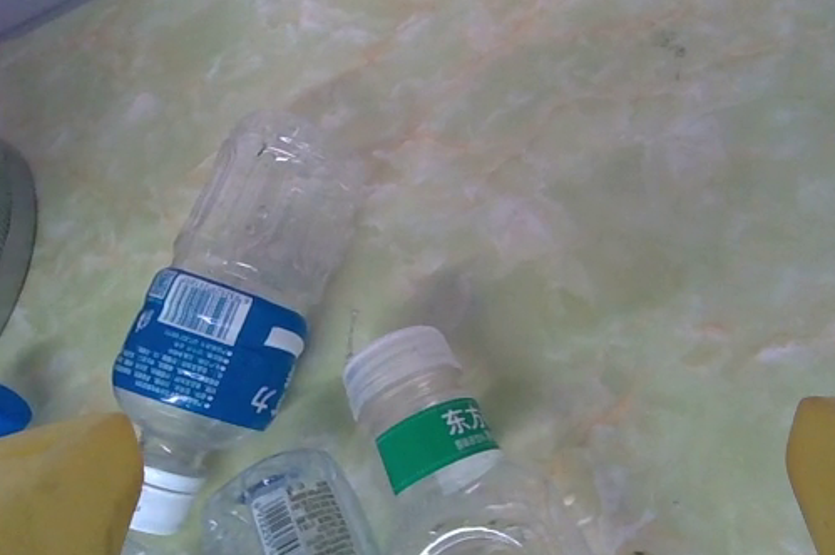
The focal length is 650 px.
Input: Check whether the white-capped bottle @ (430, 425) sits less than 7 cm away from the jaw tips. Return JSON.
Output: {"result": false}
